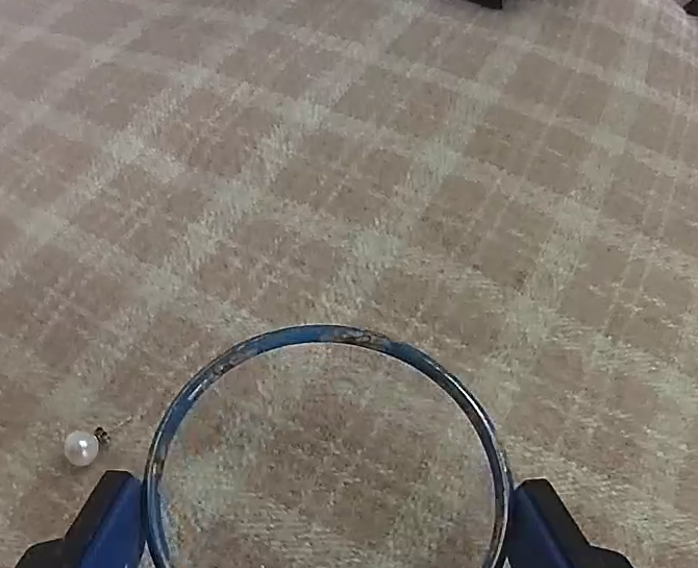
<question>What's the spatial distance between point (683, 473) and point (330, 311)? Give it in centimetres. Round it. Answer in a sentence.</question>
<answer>My estimate is 10cm.</answer>
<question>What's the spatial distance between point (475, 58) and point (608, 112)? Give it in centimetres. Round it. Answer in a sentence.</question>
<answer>My estimate is 5cm.</answer>
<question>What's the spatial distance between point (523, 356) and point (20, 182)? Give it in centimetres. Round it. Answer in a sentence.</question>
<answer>My estimate is 17cm.</answer>
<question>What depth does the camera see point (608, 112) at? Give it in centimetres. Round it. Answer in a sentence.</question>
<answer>Point (608, 112) sits about 22cm away.</answer>
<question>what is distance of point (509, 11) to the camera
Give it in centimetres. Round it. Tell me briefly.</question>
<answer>Approximately 25cm.</answer>
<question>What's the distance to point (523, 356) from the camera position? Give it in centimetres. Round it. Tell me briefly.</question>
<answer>Approximately 16cm.</answer>
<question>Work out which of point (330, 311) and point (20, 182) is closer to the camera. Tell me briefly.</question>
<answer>Point (330, 311).</answer>
